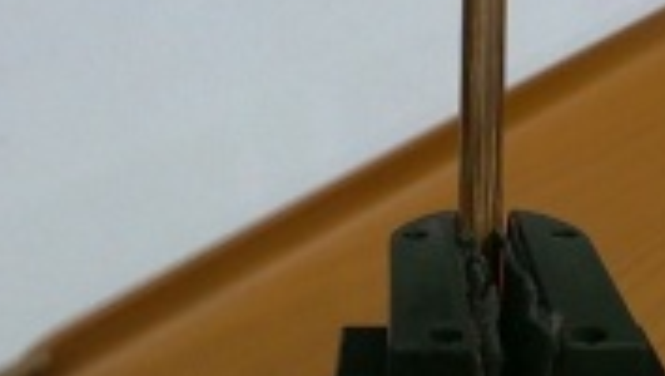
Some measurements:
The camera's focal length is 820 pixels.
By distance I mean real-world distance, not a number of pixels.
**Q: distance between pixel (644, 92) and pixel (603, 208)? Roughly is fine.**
roughly 2 in

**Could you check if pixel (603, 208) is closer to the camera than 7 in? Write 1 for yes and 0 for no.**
0

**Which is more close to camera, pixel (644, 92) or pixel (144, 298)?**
pixel (144, 298)

